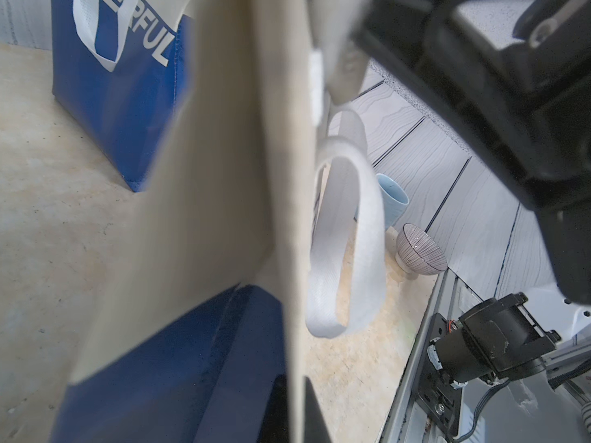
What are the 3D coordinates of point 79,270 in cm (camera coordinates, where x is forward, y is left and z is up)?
(23.7, 19.5, -4.2)

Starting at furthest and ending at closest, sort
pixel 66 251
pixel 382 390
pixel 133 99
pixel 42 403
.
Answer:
pixel 382 390, pixel 133 99, pixel 66 251, pixel 42 403

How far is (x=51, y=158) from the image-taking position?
291 millimetres

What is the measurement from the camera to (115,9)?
25.3 centimetres

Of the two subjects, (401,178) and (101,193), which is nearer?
(101,193)

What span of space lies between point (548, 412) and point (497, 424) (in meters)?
0.194

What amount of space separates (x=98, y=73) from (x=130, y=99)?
4.4 cm

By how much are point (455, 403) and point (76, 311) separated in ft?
1.531

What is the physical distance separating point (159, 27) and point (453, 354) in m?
0.506

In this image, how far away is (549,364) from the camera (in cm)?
61.7

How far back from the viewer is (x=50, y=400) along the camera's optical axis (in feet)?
0.580

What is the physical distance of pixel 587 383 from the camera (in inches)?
24.85

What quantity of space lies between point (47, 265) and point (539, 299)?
51.7 centimetres

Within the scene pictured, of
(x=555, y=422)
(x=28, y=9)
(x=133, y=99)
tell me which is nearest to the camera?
(x=133, y=99)

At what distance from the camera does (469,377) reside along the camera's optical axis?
38.7 cm

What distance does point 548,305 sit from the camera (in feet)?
1.078

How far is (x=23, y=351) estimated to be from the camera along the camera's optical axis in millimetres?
185

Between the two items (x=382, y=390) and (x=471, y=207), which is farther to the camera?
(x=471, y=207)

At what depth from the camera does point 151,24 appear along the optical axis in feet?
0.803

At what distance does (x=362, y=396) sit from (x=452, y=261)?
47.7cm

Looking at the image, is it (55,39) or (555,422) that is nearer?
(55,39)

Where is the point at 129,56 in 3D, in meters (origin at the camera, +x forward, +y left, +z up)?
(0.258, 0.158, 0.146)

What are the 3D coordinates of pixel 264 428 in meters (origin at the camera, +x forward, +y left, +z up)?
(0.065, 0.008, -0.047)
